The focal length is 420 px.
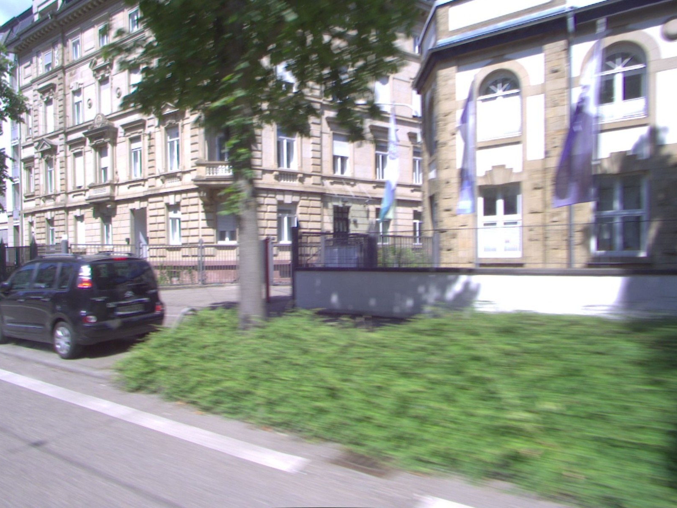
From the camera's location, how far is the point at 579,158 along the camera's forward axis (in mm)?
8136

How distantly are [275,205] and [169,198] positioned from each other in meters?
5.55

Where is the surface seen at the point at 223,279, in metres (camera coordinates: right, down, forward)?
(-5.58, 1.19, 19.86)

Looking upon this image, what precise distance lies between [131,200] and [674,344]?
24.6 meters

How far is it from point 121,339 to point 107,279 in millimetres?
1650

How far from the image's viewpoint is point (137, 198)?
22673 mm

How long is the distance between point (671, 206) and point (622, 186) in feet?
4.08

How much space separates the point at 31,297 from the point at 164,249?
580 inches

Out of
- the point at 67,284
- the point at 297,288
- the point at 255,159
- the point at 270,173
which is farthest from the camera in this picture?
the point at 270,173

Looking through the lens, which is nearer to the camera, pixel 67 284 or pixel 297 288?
pixel 67 284

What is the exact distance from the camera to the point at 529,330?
159 inches

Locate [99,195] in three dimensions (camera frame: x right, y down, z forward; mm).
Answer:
(-14020, -3292, 23885)

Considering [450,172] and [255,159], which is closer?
[255,159]

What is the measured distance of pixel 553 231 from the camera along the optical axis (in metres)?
12.7

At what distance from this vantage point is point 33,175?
29.3m

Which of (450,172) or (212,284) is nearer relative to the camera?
(450,172)

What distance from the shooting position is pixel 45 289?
6.71 meters

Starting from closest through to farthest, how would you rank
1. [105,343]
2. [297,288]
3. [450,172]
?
[105,343] → [297,288] → [450,172]

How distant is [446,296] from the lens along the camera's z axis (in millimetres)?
8250

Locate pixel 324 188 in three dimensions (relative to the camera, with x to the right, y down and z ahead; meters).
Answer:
(-0.76, -3.42, 22.50)

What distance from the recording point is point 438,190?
47.1ft

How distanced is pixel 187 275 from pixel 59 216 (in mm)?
12939

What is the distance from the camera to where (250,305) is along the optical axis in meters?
5.49
